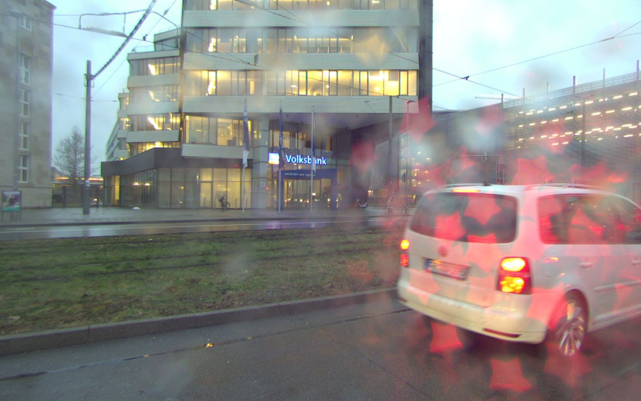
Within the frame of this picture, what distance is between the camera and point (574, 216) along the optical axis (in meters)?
3.88

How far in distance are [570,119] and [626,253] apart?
89.0 m

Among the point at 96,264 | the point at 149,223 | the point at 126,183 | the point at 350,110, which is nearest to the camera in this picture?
the point at 96,264

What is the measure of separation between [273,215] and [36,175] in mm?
20958

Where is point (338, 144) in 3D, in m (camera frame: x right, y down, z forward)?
(2.09, -6.13, 45.38)

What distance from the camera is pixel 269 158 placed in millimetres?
38188

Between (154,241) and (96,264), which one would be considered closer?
(96,264)

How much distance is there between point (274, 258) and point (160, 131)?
50733mm

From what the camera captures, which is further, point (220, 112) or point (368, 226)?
point (220, 112)

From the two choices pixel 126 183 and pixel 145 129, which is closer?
pixel 126 183

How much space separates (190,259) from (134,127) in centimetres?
5419

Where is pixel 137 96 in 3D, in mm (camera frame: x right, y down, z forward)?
(-27215, -14830, 59277)

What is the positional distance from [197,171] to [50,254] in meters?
30.1

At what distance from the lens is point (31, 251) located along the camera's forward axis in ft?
29.4

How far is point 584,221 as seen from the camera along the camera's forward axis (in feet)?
12.6

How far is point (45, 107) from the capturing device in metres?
31.4

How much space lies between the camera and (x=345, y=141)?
4417 cm

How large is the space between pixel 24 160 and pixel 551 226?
35880mm

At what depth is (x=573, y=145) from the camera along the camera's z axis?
255ft

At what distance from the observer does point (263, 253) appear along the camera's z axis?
880cm

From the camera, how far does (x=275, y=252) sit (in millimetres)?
9063

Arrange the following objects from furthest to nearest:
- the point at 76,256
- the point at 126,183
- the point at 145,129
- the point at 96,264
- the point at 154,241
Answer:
the point at 145,129 → the point at 126,183 → the point at 154,241 → the point at 76,256 → the point at 96,264

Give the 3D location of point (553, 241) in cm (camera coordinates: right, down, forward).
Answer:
(212, 36, 357)
